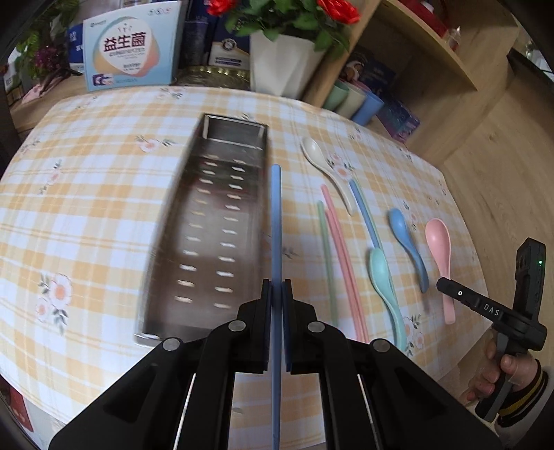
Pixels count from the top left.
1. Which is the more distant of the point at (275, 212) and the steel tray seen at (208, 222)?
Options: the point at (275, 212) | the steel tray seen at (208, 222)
the steel tray seen at (208, 222)
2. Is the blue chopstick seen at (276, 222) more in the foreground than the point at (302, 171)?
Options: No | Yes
Yes
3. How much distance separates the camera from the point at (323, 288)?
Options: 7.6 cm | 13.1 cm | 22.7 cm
22.7 cm
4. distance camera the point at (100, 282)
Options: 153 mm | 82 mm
153 mm
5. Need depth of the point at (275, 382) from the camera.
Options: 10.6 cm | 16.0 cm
10.6 cm
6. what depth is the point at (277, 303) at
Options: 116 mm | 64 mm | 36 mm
116 mm
